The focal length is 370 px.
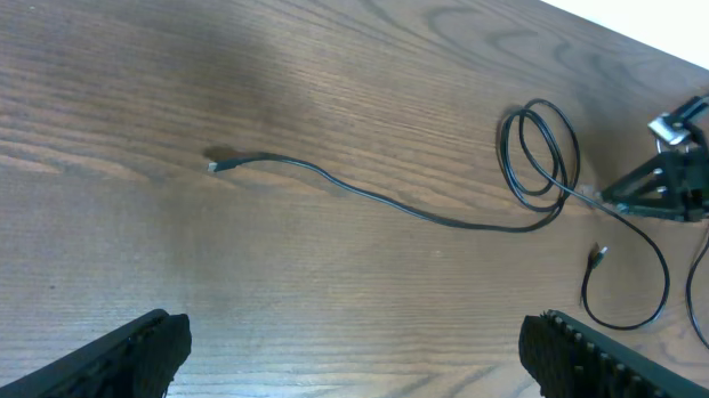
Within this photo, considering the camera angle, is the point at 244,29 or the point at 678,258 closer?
the point at 244,29

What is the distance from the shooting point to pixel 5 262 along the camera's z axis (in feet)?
0.869

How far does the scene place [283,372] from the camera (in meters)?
0.325

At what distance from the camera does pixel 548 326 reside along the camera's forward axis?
0.272 ft

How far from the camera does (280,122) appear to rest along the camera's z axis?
14.53 inches

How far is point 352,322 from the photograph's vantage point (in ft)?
1.178

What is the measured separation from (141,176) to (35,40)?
134 mm

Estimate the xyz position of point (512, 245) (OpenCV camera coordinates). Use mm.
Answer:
(197, 59, 460)

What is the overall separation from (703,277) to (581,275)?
31.0 cm

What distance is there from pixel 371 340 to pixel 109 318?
226 millimetres

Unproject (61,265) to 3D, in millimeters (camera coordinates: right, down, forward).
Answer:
(-220, 50, 277)

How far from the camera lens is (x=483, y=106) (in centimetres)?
48.6

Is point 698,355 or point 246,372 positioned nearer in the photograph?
point 246,372

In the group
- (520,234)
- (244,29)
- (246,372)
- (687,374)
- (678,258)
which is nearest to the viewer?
(246,372)

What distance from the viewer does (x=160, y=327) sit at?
82 millimetres

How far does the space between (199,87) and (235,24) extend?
80 millimetres

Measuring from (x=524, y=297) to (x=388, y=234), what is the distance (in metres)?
0.201

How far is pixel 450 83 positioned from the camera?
0.471 metres

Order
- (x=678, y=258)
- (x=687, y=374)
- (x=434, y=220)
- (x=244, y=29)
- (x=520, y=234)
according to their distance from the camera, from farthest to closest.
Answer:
(x=678, y=258), (x=687, y=374), (x=520, y=234), (x=434, y=220), (x=244, y=29)

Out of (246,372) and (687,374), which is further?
(687,374)

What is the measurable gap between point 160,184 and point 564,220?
1.631 ft

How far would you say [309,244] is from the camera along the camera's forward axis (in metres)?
0.357

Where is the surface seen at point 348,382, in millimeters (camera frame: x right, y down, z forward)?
(-5, 173, 347)
